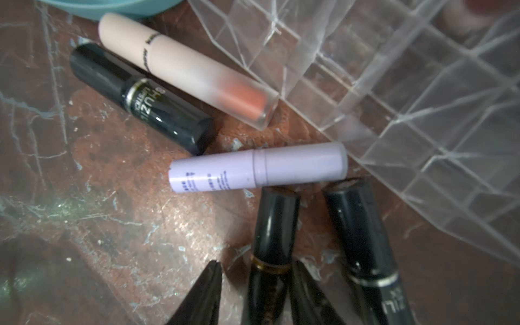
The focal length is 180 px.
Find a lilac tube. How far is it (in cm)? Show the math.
Pixel: (309, 163)
Opposite edges: (168, 175), (347, 160)
Apparent span = √((347 − 168)² + (175 − 160)²) = 180 px
Actual span ≈ 8.2 cm
Depth = focal length × actual span ÷ apparent span = 180 × 8.2 ÷ 180 = 8.2 cm
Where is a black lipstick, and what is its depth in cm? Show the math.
Pixel: (98, 68)
Opposite edges: (131, 113), (152, 80)
Apparent span = √((152 − 131)² + (113 − 80)²) = 39 px
Actual span ≈ 1.8 cm
Depth = focal length × actual span ÷ apparent span = 180 × 1.8 ÷ 39 = 8.3 cm
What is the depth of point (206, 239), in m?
0.10
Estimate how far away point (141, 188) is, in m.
0.11
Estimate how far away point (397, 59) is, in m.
0.08
